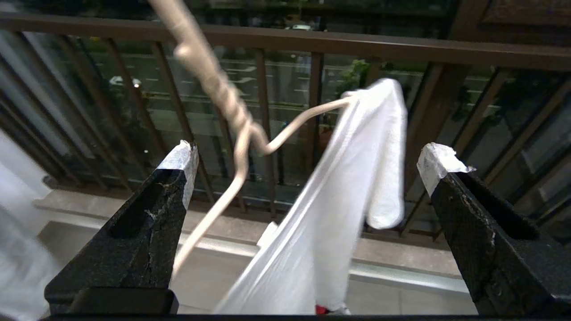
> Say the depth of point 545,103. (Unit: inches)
24
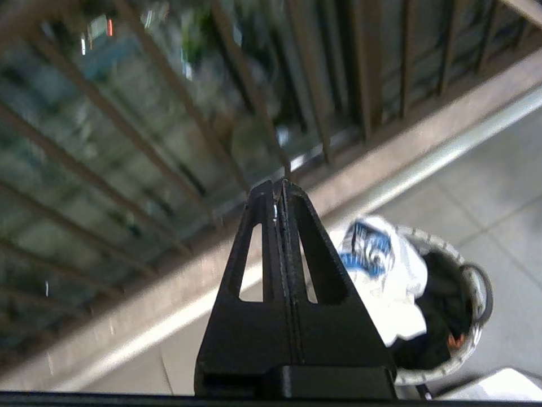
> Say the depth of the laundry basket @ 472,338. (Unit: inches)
34
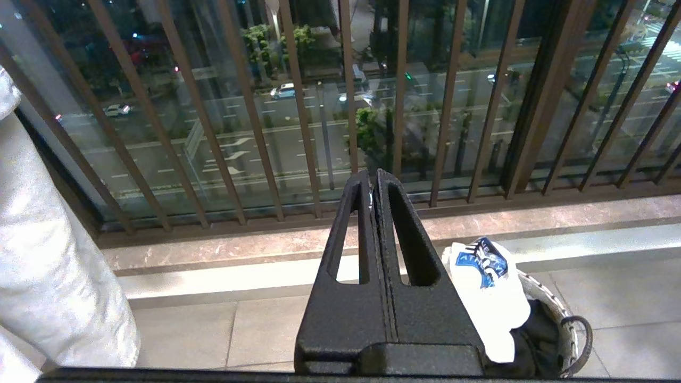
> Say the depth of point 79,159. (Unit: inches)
41
